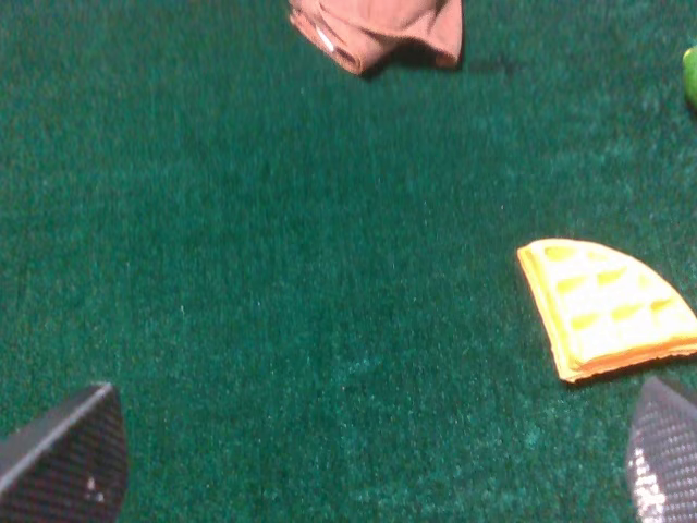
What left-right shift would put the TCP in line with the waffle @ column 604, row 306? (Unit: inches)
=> 5.5 inches to the right, approximately.
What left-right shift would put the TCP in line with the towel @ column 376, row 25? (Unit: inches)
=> 0.6 inches to the right, approximately.
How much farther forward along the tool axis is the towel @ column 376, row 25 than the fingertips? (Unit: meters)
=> Close to 0.393 meters.
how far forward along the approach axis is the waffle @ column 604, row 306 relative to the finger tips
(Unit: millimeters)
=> 233 millimeters more.
